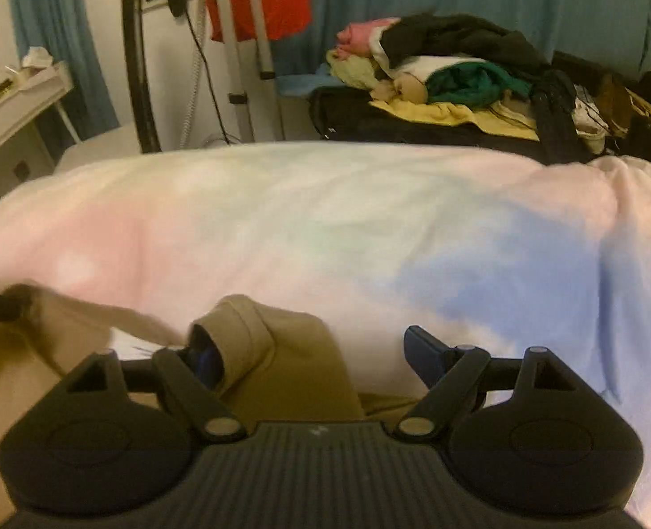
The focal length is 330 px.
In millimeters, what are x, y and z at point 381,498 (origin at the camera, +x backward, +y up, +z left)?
(-43, -37, -9)

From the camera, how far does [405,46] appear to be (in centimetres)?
72.0

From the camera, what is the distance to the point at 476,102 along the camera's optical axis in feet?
2.324

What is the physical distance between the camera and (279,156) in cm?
27.5

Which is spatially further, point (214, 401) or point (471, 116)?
point (471, 116)

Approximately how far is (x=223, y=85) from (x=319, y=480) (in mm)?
1495

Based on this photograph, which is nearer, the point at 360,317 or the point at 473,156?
the point at 360,317

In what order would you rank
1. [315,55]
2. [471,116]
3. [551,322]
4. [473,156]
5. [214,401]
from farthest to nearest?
[315,55] > [471,116] > [473,156] > [551,322] > [214,401]

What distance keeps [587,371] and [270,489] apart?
0.193 metres

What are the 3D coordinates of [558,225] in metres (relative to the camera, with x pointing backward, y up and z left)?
(-0.200, 0.028, -0.172)

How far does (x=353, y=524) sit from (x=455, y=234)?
0.633 ft

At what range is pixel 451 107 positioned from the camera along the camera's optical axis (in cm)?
71.5

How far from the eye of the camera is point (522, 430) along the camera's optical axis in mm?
51

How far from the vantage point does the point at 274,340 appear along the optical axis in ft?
0.454

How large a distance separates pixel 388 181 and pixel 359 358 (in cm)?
13.7

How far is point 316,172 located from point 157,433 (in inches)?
9.05

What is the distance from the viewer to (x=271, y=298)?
195mm

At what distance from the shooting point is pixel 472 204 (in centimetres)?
21.8

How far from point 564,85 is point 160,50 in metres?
1.592

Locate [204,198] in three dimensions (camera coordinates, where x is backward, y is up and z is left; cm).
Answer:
(-24.7, 5.2, 9.5)

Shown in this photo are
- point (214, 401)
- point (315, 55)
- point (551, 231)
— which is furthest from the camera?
point (315, 55)

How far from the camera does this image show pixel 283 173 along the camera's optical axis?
25.8 centimetres

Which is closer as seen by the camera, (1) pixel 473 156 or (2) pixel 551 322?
(2) pixel 551 322
